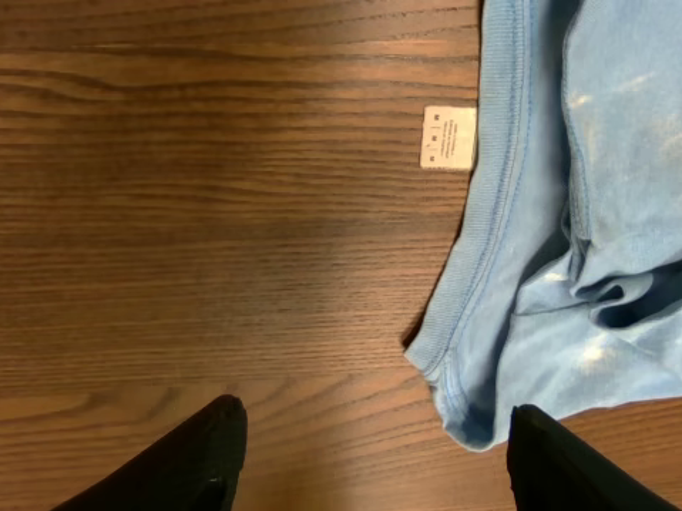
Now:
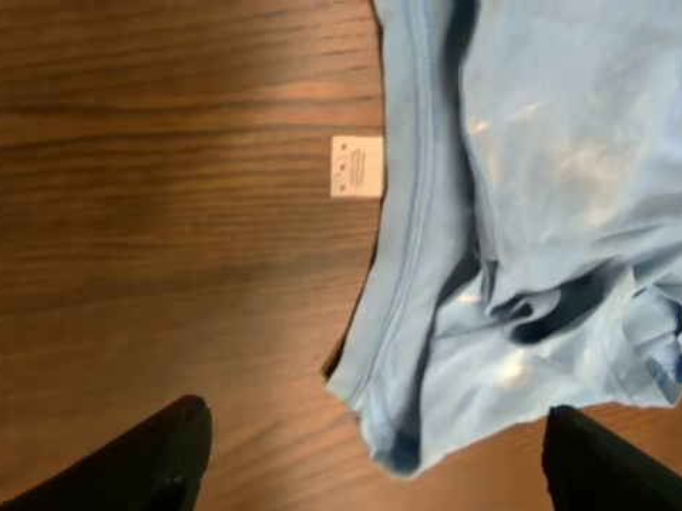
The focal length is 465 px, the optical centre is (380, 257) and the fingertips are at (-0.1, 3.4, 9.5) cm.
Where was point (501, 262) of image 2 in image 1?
[594, 241]
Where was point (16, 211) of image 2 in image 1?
[138, 149]
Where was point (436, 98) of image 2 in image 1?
[535, 68]
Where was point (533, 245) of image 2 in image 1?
[629, 225]
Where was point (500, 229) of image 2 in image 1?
[595, 208]
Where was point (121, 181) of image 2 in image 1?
[233, 127]
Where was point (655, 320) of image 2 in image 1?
out of view
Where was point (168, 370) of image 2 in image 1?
[257, 314]
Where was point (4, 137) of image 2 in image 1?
[135, 78]
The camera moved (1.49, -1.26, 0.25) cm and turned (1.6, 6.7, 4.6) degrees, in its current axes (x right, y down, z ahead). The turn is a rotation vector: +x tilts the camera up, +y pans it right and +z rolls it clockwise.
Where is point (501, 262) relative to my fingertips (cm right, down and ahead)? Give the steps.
Match in image 1: (594, 241)
Lens distortion: small
With the camera's turn undone = (594, 241) rotated by (-1.6, -6.7, -4.6) degrees = (530, 240)
Shift in x = 530 - 501 = 29 px
Pixels from centre = 530 - 380 = 150 px
Depth = (focal length * move right - pixels from centre * move ahead) / shift = (465 * 1.49 - 150 * 0.25) / 29 = (692.85 - 37.5) / 29 = 655.35 / 29 = 22.6 cm
Right of the camera = (x - centre x) * depth / focal length = (501 - 380) * 22.6 / 465 = 5.9 cm
Down from the camera = (y - centre y) * depth / focal length = (262 - 257) * 22.6 / 465 = 0.2 cm
Offset = (right, down, depth) - fingertips = (5.9, 0.2, 22.6) - (-0.1, 3.4, 9.5) = (6.0, -3.2, 13.1) cm
Would the fingertips close on that exact spot? no
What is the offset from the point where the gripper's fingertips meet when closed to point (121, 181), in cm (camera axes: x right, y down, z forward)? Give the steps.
Match in image 1: (233, 127)
Lens distortion: small
With the camera's turn undone = (233, 127) rotated by (-1.6, -6.7, -4.6) degrees = (162, 150)
Shift in x = 162 - 121 = 41 px
Pixels from centre = 162 - 380 = -218 px
Depth = (focal length * move right - pixels from centre * move ahead) / shift = (465 * 1.49 - (-218) * 0.25) / 41 = (692.85 - (-54.5)) / 41 = 747.35 / 41 = 18.2 cm
Right of the camera ≈ -10.3 cm
Down from the camera ≈ -3.0 cm
Offset = (right, down, depth) - fingertips = (-10.3, -3.0, 18.2) - (-0.1, 3.4, 9.5) = (-10.2, -6.4, 8.7) cm
Would the fingertips close on that exact spot? no
